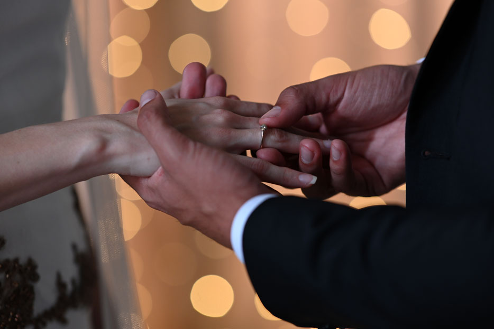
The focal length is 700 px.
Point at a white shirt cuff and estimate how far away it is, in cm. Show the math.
Position in the image: (243, 221)
Endpoints: (233, 251), (259, 194)
Size in the image = √((259 - 233)² + (251 - 194)²) = 63 px
Physical size ≈ 6.2 cm
Depth = focal length · physical size / size in the image = 700 · 6.2 / 63 = 68.9 cm
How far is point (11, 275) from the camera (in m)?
0.91
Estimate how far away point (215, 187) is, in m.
0.71
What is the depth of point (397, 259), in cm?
63.3
